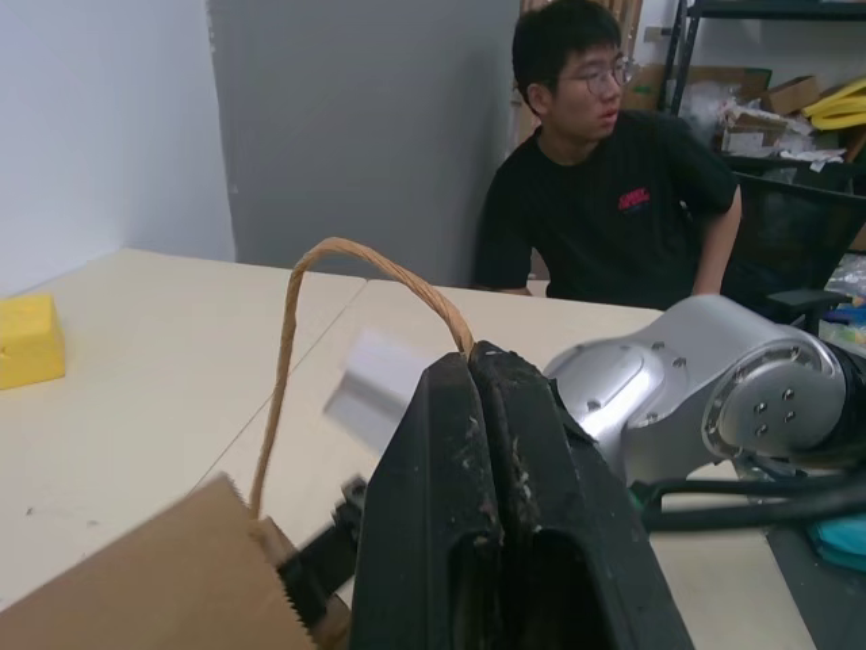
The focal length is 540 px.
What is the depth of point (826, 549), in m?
0.322
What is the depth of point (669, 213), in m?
1.005
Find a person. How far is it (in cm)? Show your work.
Position in the image: (609, 176)
Opposite edges: (522, 142), (731, 172)
Apparent size = sqrt((731 - 522)^2 + (172 - 142)^2) = 211 px
Physical size: about 38.9 cm
Distance from the camera = focal length * physical size / apparent size = 540 * 38.9 / 211 = 99.6 cm
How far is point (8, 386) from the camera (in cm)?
47.2
